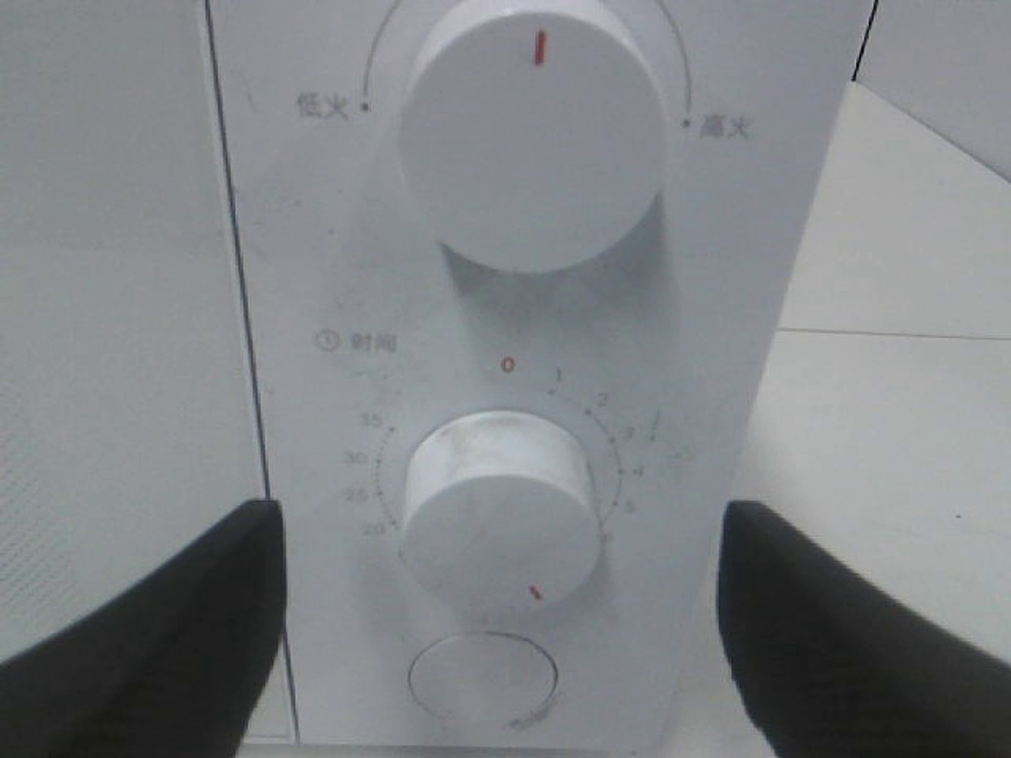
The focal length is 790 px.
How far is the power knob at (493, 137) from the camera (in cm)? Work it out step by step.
True size ≈ 3.5 cm
Endpoints: (398, 137), (662, 137)
Size in pixels = 662 − 398 = 264 px
Distance = focal length × true size / size in pixels = 790 × 3.5 / 264 = 10.5 cm
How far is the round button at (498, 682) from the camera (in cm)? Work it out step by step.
True size ≈ 3.5 cm
Endpoints: (409, 682), (556, 682)
Size in pixels = 556 − 409 = 147 px
Distance = focal length × true size / size in pixels = 790 × 3.5 / 147 = 18.8 cm
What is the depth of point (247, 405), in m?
0.149
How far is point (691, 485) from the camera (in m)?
0.160
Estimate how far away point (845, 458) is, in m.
0.347
